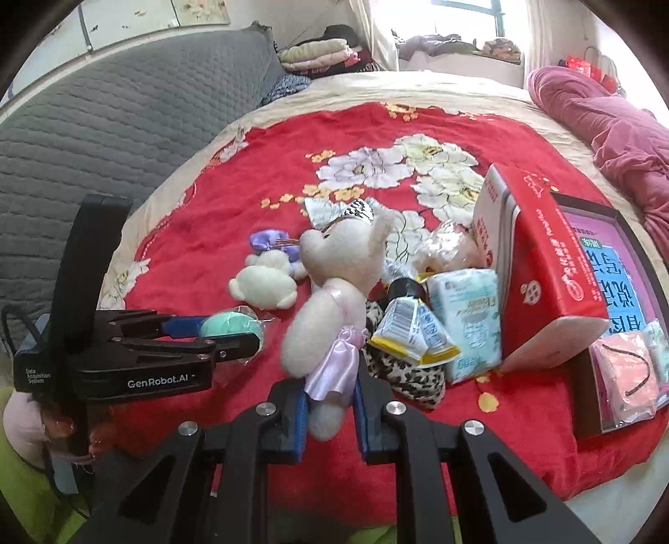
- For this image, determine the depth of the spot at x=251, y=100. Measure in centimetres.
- ~98.8 centimetres
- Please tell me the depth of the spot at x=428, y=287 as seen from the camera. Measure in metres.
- ~0.181 metres
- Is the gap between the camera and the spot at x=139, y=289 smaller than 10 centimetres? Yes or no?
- no
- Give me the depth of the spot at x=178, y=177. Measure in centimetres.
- ~58.9 centimetres
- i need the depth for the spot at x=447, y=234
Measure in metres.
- ~0.210 metres
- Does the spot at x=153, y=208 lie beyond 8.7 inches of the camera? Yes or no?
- yes
